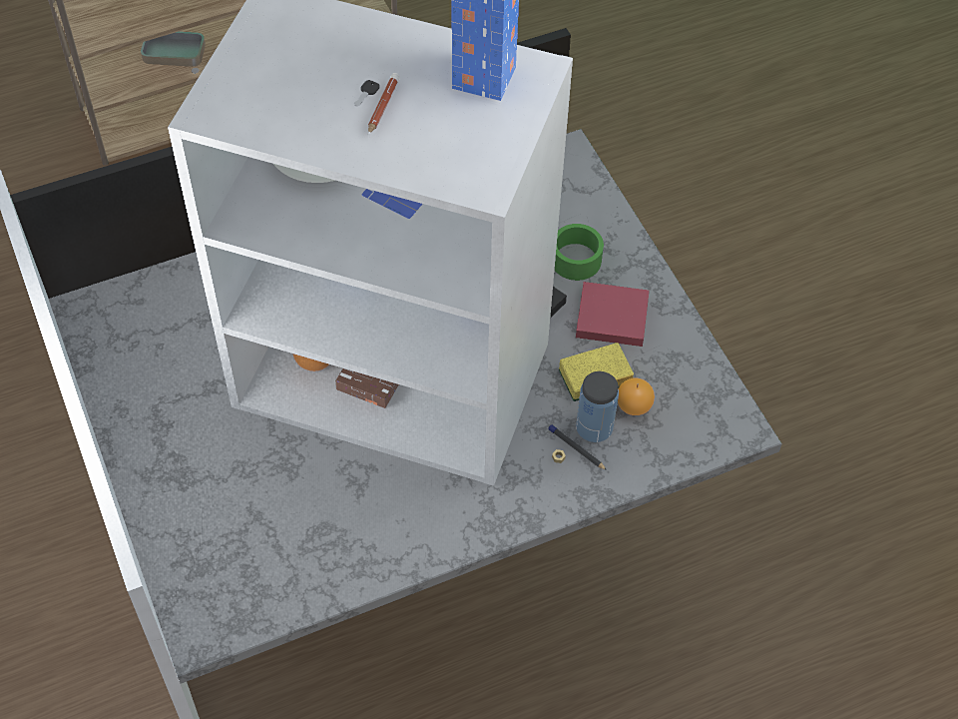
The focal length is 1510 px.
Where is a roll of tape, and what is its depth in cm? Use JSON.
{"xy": [580, 238], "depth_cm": 276.2}
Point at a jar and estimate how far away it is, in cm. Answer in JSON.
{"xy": [597, 406], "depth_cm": 244.2}
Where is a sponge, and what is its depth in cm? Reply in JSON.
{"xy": [594, 362], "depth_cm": 258.8}
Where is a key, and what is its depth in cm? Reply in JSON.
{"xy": [367, 91], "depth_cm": 203.8}
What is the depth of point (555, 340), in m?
2.654
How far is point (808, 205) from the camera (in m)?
4.009
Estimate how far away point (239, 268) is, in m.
2.365
